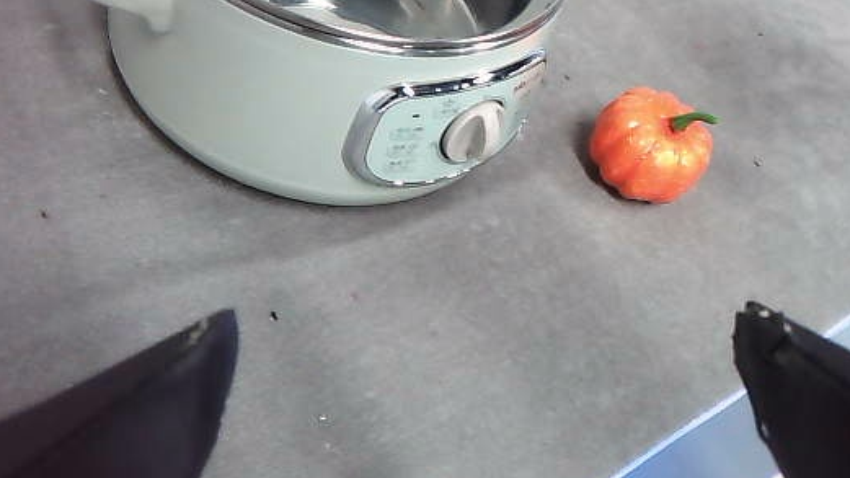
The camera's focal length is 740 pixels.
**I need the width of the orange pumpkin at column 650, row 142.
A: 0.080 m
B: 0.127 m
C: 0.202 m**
A

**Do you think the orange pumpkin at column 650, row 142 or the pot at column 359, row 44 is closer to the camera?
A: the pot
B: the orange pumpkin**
A

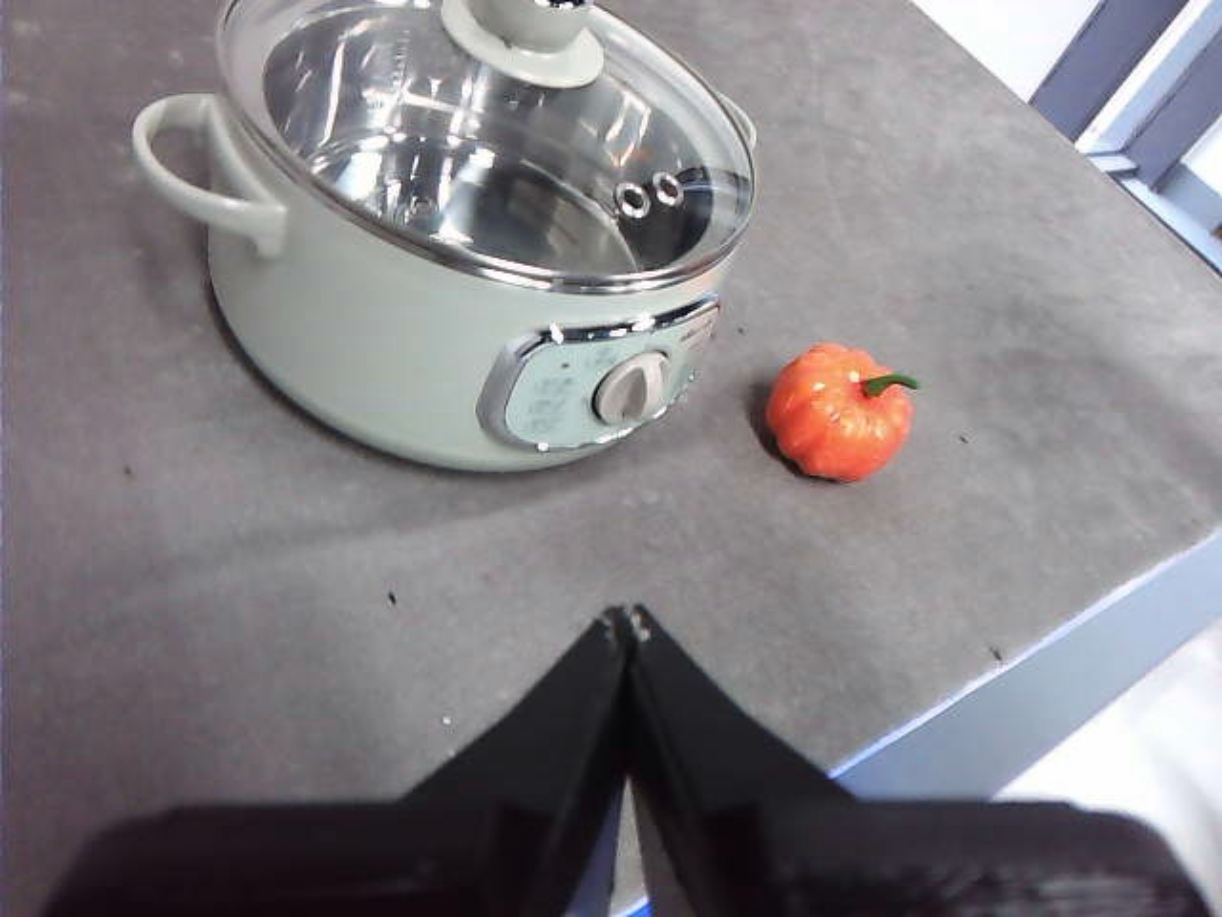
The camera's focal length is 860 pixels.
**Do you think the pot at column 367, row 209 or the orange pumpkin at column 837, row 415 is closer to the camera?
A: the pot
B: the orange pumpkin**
A

